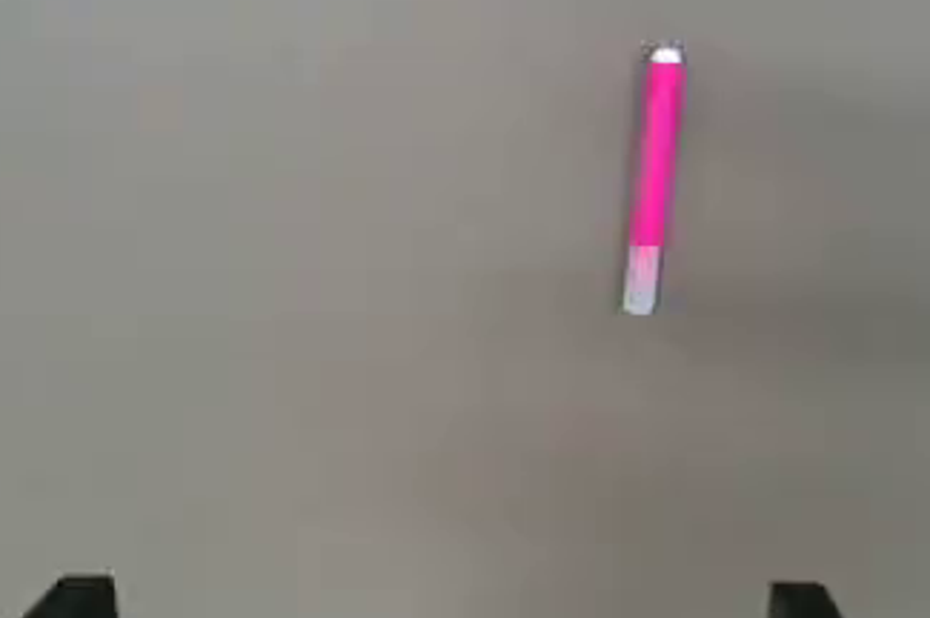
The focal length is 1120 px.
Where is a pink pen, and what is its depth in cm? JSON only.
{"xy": [653, 181], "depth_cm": 54.5}
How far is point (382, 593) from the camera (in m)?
0.62
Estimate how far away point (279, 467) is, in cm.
60.0
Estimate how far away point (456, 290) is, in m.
0.57
